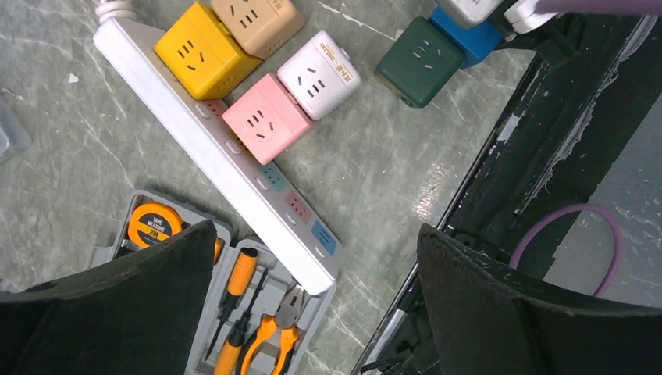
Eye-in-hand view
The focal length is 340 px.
Splitting the photo down the middle, which half would be safe to throw away if the yellow cube located at <210, 64> is needed, left or right? Right
If a hand at the photo's centre retreats from the yellow cube located at <210, 64>, does it go right or left? Right
